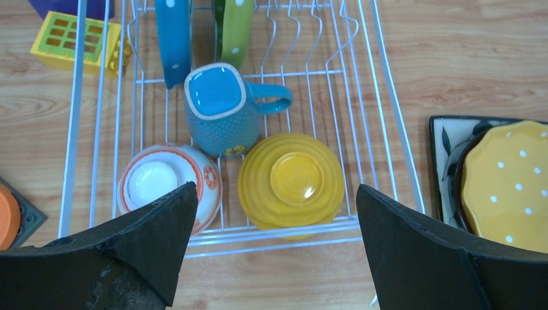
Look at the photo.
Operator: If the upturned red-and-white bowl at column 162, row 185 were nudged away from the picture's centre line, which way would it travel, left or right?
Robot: Left.
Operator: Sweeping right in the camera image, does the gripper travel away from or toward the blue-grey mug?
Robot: Away from.
